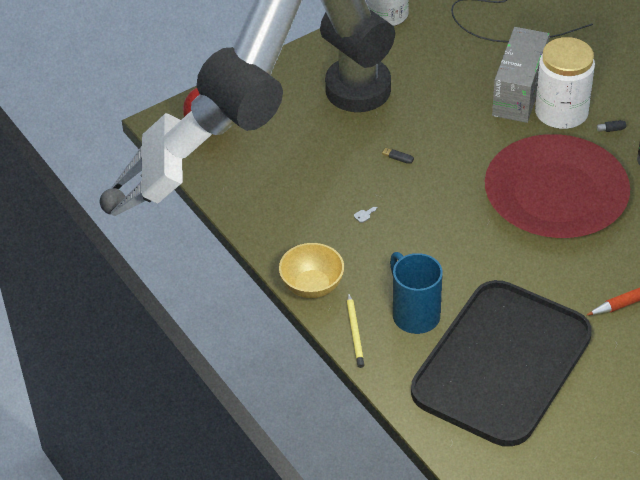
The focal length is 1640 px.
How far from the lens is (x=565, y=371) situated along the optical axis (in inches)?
90.71

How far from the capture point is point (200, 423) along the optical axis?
6.807 ft

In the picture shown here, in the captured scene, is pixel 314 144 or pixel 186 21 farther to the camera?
pixel 186 21

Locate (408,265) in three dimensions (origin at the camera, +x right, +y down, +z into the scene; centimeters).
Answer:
(12.7, 3.7, 236.1)

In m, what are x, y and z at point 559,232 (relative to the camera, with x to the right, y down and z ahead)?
(0.361, -0.011, 2.479)

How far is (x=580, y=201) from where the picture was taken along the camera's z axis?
8.325 feet

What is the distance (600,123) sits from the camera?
2658mm

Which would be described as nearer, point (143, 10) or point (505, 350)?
point (505, 350)

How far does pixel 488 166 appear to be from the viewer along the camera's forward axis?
257.0 cm

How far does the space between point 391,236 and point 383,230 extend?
17 mm

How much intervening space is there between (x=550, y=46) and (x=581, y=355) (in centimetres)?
53.5

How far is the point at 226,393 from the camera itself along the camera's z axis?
1963 millimetres

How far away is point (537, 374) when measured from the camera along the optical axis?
231.6 cm

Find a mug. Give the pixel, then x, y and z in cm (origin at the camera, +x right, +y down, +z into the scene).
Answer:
(416, 292), at (13.6, 7.4, 230.7)

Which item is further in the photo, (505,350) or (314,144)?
(314,144)

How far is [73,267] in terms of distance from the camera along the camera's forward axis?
2.281 m

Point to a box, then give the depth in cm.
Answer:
[519, 75], 262.2 cm

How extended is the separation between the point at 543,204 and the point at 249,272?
466 mm

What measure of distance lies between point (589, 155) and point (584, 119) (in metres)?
0.086
